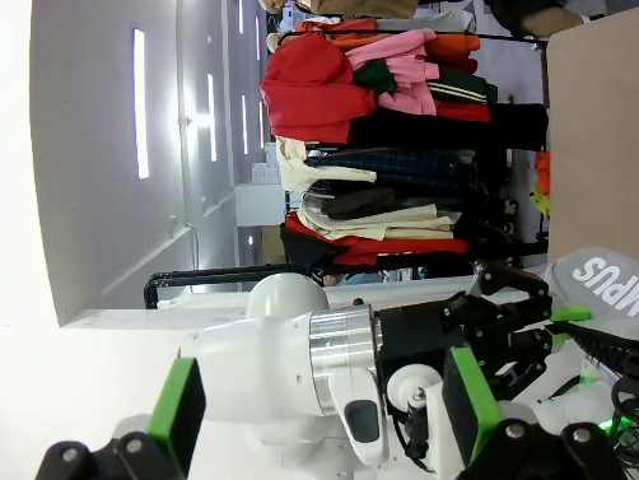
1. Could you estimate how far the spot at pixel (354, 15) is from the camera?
In camera coordinates, the spot at pixel (354, 15) has a depth of 2.71 meters.
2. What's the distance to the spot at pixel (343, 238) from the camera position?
The distance between the lens and the spot at pixel (343, 238) is 2.03 meters.
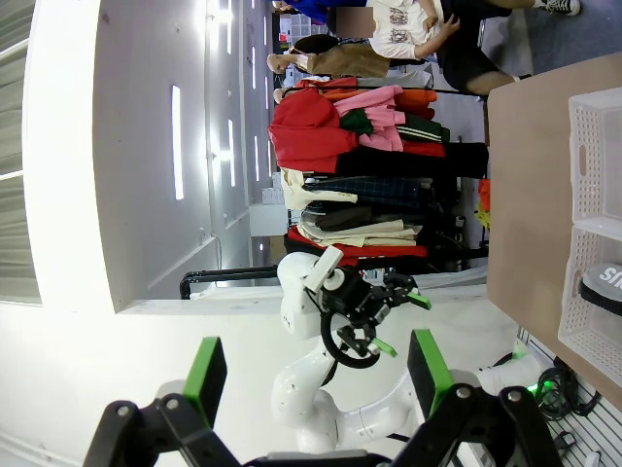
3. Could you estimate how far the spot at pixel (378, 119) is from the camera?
In camera coordinates, the spot at pixel (378, 119) has a depth of 1.67 meters.
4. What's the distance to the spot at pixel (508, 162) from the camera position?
The distance between the lens and the spot at pixel (508, 162) is 0.78 meters.
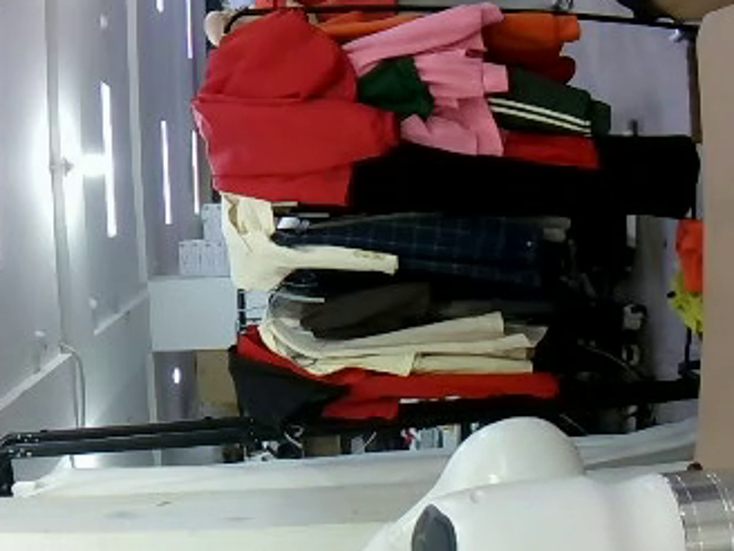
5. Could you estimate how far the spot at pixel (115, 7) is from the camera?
In camera coordinates, the spot at pixel (115, 7) has a depth of 4.73 meters.
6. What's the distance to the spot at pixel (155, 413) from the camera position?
The distance between the lens and the spot at pixel (155, 413) is 5.15 meters.
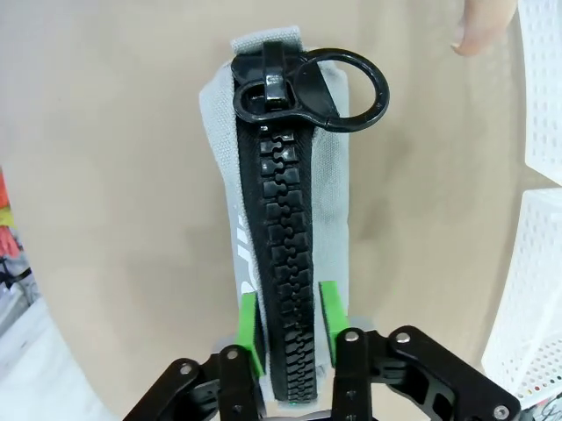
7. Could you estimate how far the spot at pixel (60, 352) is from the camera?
In camera coordinates, the spot at pixel (60, 352) has a depth of 1.13 meters.
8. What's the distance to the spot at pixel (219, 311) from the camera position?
The distance between the lens and the spot at pixel (219, 311) is 0.24 meters.
